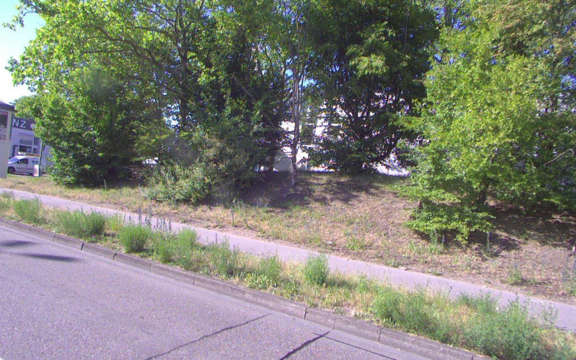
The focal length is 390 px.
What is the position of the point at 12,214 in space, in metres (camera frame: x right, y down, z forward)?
(-7.28, 0.88, 9.87)

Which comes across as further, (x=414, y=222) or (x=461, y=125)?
(x=414, y=222)

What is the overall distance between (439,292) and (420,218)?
198 inches

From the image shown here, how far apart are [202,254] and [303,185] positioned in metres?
7.63

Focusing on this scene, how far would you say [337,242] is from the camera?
10.1 m

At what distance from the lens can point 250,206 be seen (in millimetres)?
13168

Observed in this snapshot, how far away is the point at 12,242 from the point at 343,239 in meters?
7.63

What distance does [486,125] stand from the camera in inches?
343

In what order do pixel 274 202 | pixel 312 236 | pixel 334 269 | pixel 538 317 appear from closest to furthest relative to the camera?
pixel 538 317 → pixel 334 269 → pixel 312 236 → pixel 274 202

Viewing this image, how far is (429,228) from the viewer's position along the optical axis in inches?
395

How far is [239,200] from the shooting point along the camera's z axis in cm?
1380

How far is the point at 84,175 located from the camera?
664 inches

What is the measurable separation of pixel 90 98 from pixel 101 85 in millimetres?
1318

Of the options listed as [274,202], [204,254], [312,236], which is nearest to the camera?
[204,254]

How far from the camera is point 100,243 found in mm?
7659

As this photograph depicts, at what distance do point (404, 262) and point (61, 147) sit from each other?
15081 mm

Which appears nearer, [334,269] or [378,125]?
[334,269]

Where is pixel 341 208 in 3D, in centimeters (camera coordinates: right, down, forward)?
(170, 89, 1252)

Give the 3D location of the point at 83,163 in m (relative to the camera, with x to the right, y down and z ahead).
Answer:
(-10.19, -0.78, 18.92)

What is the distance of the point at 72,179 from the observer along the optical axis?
16748 mm

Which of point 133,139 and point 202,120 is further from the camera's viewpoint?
point 133,139

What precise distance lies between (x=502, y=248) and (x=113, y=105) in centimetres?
1634

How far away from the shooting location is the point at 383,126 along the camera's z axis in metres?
14.2
